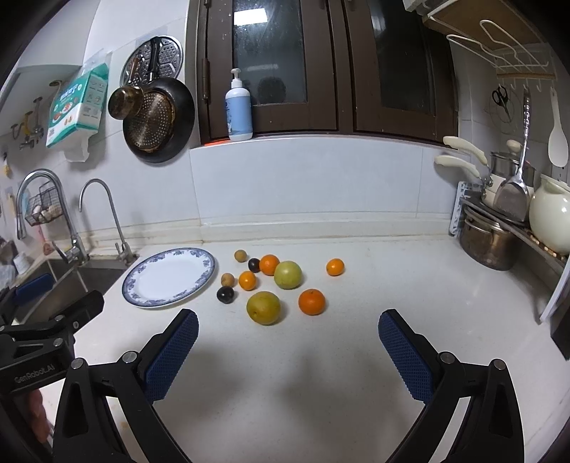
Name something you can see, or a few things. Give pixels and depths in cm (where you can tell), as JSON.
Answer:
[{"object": "cream jug", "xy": [549, 214]}, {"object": "yellow-green round fruit", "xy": [264, 307], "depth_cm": 28.7}, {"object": "blue-rimmed white plate", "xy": [143, 299], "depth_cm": 33.7}]

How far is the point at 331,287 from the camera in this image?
1.236 ft

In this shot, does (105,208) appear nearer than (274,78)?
No

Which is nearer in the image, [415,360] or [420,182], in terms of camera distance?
[415,360]

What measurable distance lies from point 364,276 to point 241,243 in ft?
0.999

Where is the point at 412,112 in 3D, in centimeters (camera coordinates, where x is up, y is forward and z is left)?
(36.5, 45.2, -34.1)

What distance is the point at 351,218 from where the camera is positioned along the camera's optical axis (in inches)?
20.95

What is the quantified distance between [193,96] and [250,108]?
162 millimetres

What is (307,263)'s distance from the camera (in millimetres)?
448

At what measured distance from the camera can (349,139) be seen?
1.469 feet

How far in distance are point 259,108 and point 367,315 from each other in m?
0.521

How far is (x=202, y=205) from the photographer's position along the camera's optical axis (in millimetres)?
530

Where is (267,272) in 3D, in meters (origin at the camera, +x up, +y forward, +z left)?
(-0.051, 0.407, 0.039)

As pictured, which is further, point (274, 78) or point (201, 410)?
point (274, 78)

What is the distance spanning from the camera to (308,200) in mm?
520

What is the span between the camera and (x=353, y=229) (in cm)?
53.4

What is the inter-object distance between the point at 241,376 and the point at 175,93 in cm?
55.4

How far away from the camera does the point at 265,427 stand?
16.8 centimetres
